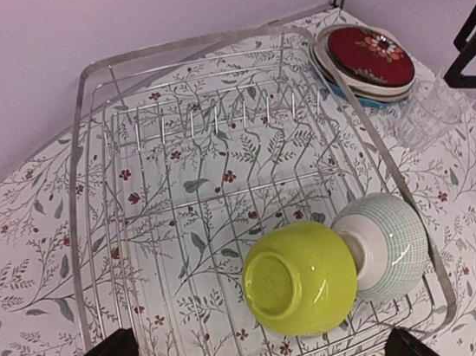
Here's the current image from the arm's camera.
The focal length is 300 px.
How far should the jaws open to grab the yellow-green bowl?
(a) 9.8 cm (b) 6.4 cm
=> a
